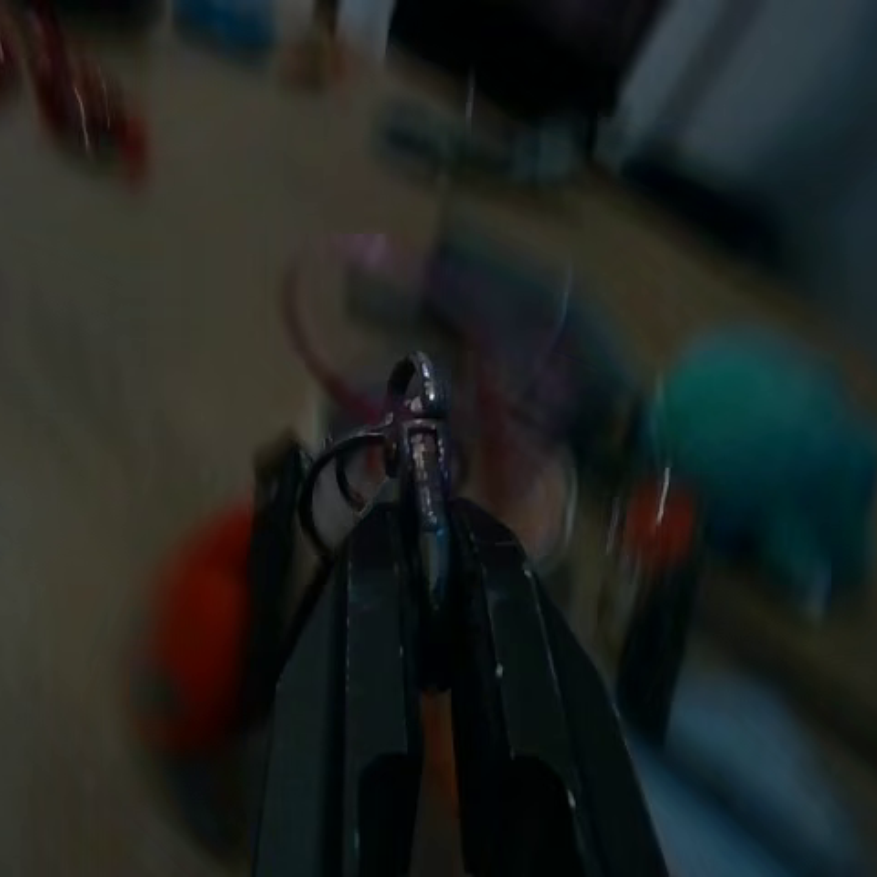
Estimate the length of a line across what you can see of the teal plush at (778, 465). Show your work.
Real size: about 10.7 cm
Edges: (693, 344), (862, 585)
Apparent size = sqrt((862 - 693)^2 + (585 - 344)^2) = 294 px
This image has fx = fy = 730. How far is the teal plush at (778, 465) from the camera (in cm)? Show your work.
Distance from the camera = focal length * real size / apparent size = 730 * 10.7 / 294 = 26.6 cm
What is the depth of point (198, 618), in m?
0.157
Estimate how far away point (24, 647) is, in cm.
15.3
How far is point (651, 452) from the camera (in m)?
0.265
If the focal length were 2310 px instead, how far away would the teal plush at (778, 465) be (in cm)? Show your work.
Distance from the camera = focal length * real size / apparent size = 2310 * 10.7 / 294 = 84.1 cm
